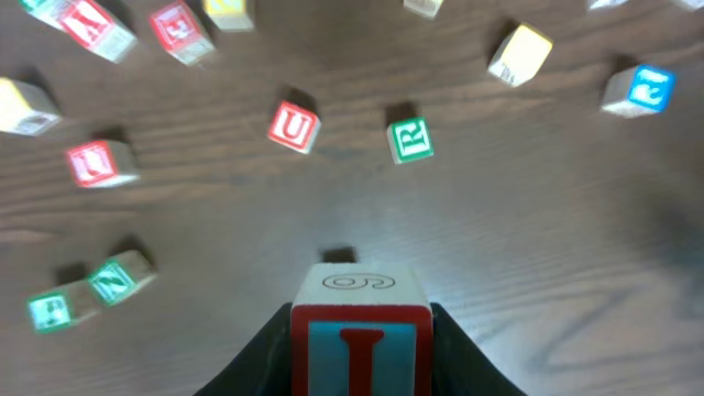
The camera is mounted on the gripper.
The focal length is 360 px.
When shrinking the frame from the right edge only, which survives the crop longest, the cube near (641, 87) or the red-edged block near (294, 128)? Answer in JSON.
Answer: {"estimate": "the red-edged block"}
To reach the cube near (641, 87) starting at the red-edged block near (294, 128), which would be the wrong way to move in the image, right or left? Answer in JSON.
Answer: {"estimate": "left"}
